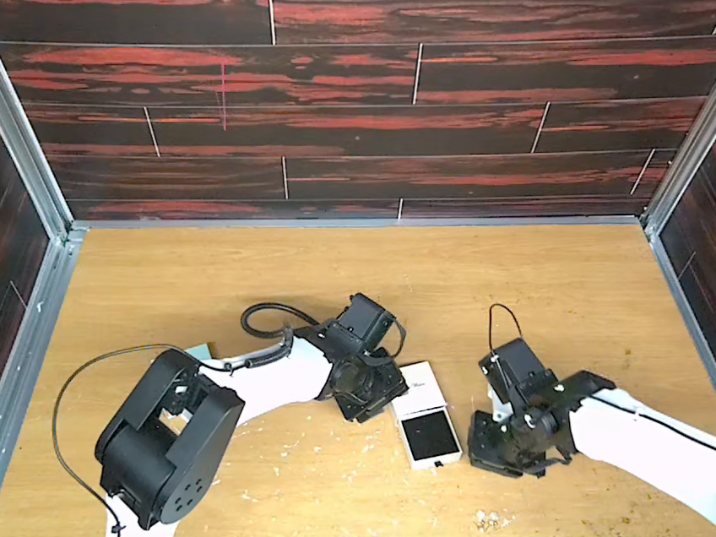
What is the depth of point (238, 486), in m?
0.899
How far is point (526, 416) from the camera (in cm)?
66.3
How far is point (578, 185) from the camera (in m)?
1.185
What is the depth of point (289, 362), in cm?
65.0
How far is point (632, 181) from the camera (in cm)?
118.5
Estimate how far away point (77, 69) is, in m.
0.986
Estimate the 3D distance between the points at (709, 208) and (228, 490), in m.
0.935
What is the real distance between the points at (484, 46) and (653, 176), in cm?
46.8
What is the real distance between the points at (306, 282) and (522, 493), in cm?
50.7
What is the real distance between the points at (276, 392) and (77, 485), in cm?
20.0
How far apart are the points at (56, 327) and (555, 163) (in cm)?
93.9
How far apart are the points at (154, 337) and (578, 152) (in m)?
0.821
